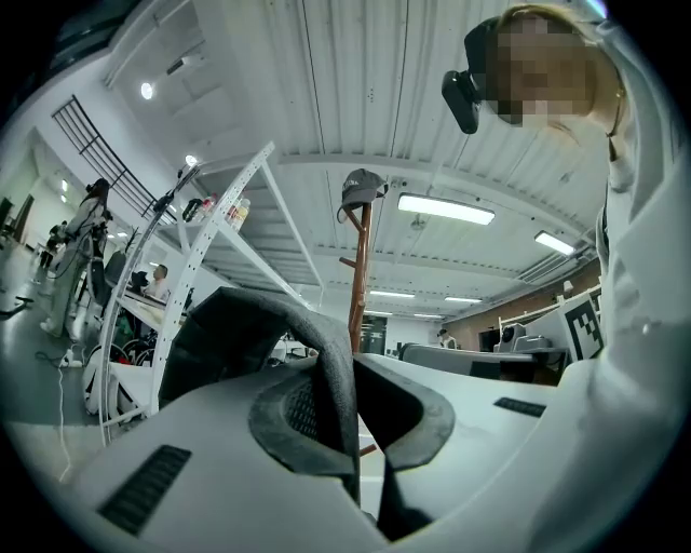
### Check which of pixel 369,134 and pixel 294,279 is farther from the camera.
pixel 294,279

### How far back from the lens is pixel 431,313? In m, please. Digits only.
4.50

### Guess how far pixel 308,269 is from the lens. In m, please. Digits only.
1.88

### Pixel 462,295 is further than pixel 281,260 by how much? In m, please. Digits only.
2.36

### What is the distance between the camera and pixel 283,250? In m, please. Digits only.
1.53

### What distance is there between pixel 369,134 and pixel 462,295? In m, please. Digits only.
4.68

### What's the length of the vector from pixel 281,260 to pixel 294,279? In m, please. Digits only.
0.59

